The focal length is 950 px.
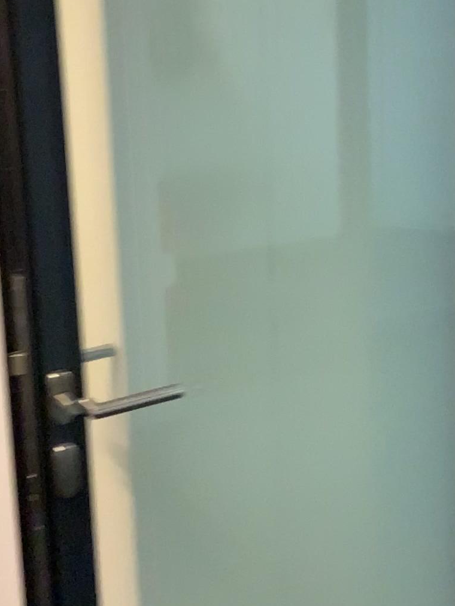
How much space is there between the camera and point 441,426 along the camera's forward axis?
6.14 ft

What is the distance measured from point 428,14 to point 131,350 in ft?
2.60

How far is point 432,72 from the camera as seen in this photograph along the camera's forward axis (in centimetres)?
169

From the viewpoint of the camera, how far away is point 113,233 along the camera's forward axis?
4.47 feet

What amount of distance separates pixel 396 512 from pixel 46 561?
0.78 m

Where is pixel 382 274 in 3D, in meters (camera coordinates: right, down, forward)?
(0.28, -0.05, 1.72)

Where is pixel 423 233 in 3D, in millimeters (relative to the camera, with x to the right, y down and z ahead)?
(357, -127, 1752)

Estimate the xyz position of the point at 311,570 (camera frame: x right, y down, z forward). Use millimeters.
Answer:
(147, 471, 1754)

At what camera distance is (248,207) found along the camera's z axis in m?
1.53

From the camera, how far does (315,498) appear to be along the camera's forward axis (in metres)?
1.73

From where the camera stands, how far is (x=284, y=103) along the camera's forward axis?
1.53 meters

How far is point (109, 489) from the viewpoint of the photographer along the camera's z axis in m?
1.50

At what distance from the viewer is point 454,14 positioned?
169 cm

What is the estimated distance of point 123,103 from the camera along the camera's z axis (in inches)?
52.8
